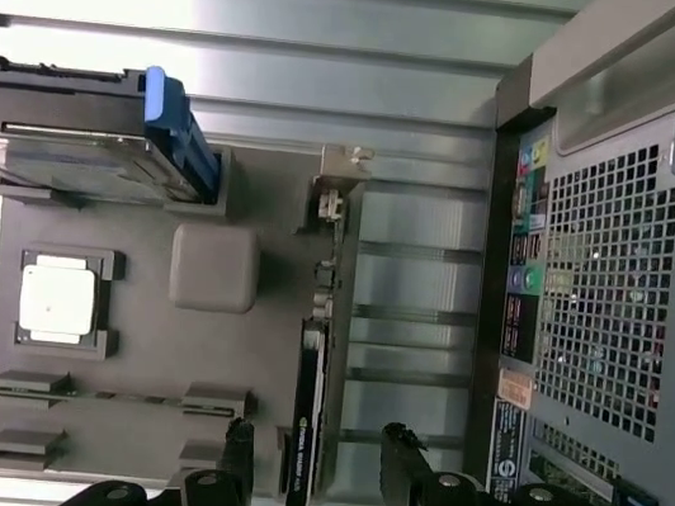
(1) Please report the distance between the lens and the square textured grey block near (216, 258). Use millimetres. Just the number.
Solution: 168
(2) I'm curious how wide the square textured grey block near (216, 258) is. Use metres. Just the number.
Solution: 0.029
